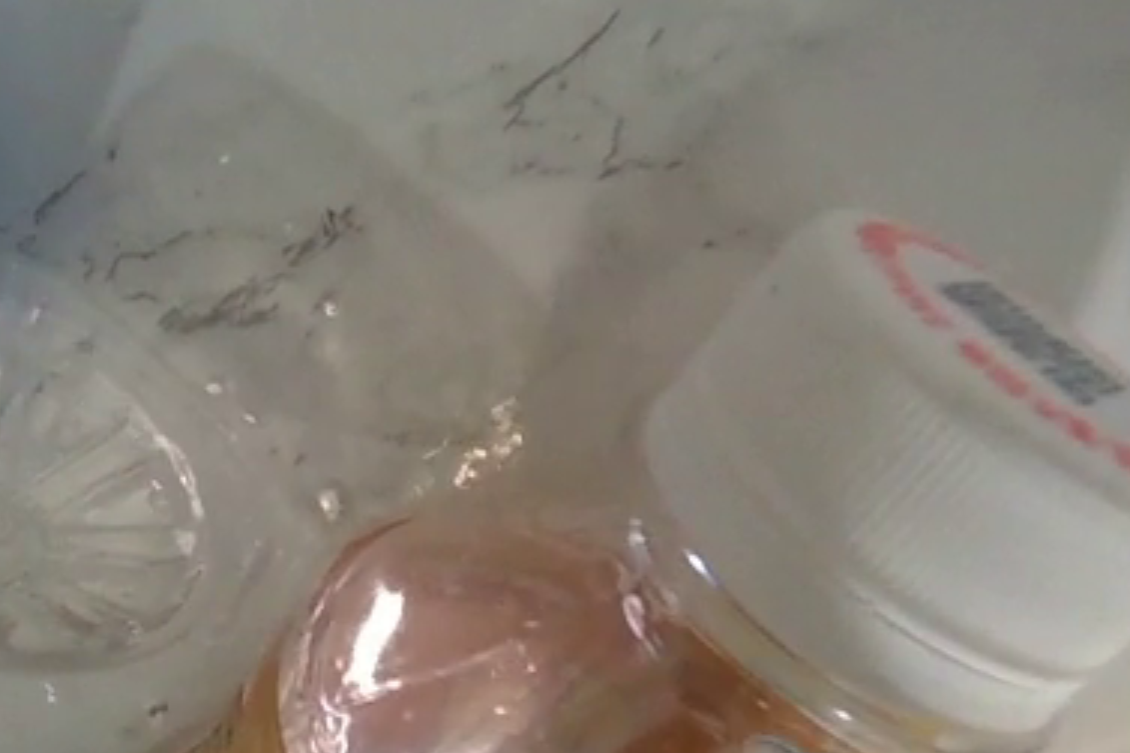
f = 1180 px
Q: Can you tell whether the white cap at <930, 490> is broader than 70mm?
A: nope
